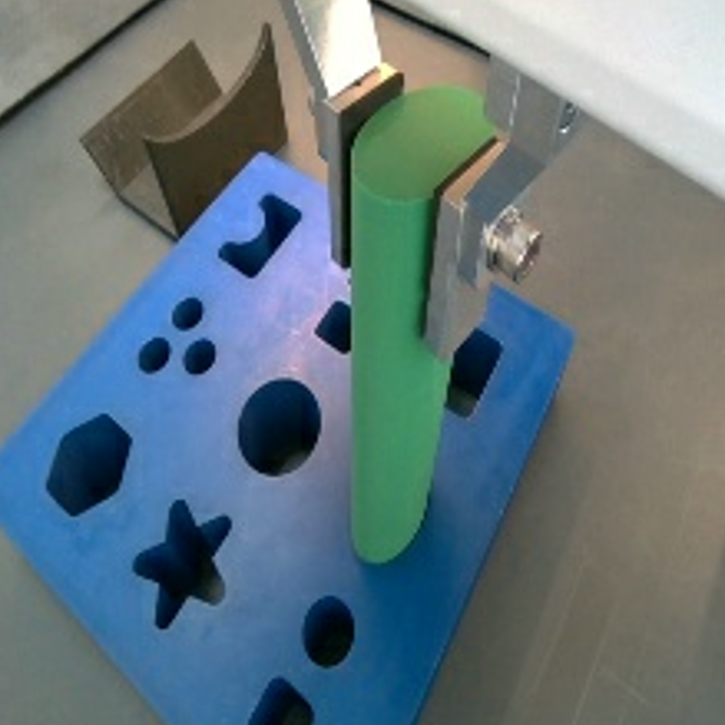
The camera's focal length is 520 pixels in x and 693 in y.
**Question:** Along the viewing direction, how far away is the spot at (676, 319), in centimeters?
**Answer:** 34.1 cm

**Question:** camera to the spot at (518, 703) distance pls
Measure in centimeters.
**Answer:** 24.7 cm

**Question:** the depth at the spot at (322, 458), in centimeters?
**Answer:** 25.7 cm

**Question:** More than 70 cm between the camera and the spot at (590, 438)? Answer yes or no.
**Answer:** no

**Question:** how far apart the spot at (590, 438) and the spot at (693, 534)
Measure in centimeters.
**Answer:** 6.5 cm

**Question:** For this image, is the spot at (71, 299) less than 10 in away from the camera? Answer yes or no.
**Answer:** no

